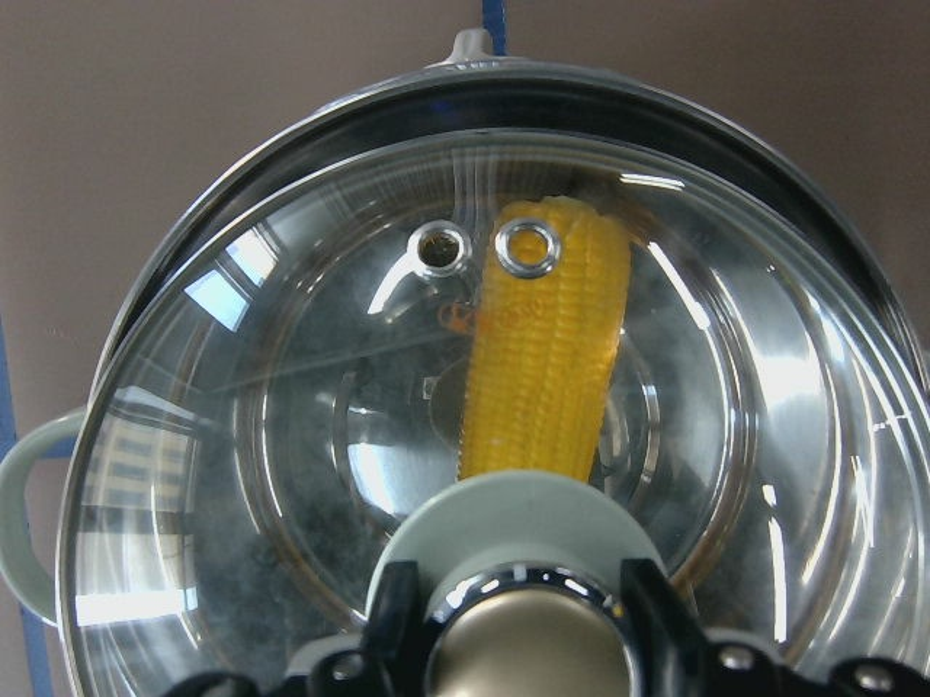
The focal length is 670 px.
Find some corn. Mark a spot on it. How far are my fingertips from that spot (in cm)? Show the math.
Where the fingertips would meet: at (519, 596), depth ≈ 16.0 cm
Corn: at (547, 333), depth ≈ 21.9 cm
Ahead = object depth − fingertip depth = 21.9 − 16.0 = 5.9 cm
Right of the fingertips ≈ 1.3 cm
Down from the fingertips ≈ -6.4 cm
Distance = √(ahead² + right² + down²) = √(5.9² + 1.3² + (-6.4)²) = 8.8 cm
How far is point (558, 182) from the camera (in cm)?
20.2
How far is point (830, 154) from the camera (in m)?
0.306
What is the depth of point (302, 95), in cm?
29.9
